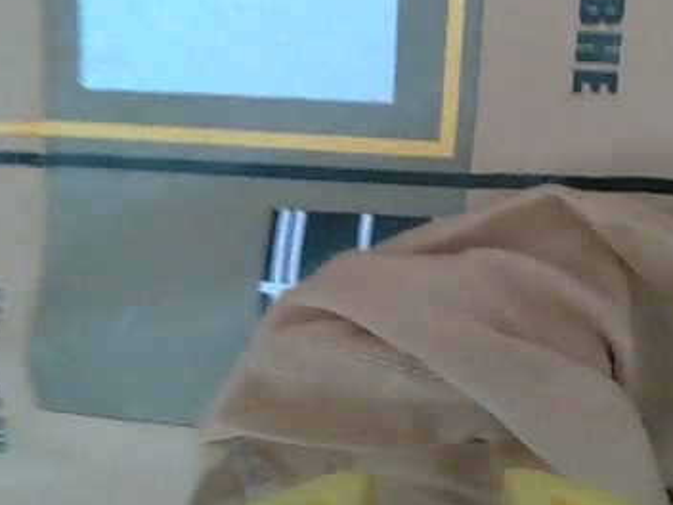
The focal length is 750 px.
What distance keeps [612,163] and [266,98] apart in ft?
0.22

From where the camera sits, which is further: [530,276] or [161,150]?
[161,150]

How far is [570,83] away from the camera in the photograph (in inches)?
5.09

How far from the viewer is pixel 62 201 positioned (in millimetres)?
159

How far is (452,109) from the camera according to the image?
0.444ft

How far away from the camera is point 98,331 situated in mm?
163

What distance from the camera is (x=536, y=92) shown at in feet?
0.43

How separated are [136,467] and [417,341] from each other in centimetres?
7.8

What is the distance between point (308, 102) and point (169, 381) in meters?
0.07

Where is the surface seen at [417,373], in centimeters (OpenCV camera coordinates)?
(1.4, 2.1, 12.7)

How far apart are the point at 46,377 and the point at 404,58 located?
0.10 m

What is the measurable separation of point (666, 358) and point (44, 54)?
0.13 meters

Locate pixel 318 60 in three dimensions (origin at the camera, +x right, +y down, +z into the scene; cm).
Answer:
(-0.3, -3.6, 14.0)

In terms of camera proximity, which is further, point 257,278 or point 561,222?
point 257,278

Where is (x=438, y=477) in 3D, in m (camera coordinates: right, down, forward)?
(0.018, 0.040, 0.133)

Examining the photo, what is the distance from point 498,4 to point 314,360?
0.07m

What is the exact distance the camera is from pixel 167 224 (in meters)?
0.15

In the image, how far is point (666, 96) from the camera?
0.12 m

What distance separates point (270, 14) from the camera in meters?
0.14

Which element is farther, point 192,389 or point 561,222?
point 192,389

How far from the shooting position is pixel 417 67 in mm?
136
